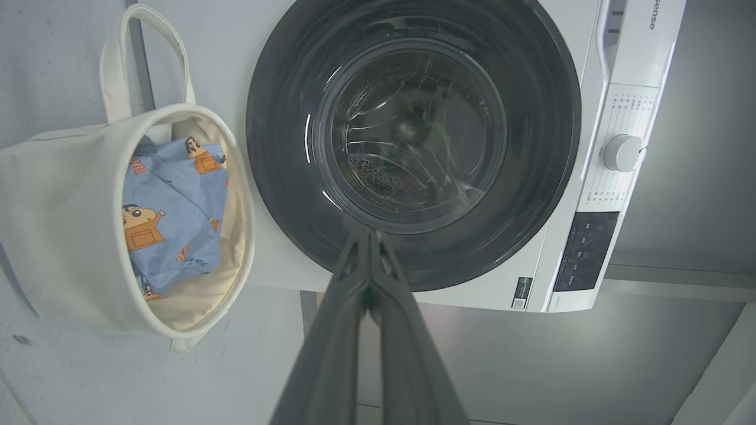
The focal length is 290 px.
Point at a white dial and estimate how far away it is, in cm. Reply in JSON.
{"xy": [622, 153], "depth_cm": 44.4}
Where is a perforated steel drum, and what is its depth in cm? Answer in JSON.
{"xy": [413, 141], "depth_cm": 49.3}
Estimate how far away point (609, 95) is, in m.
0.414
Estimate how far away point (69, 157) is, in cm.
27.5
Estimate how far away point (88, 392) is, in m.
0.456
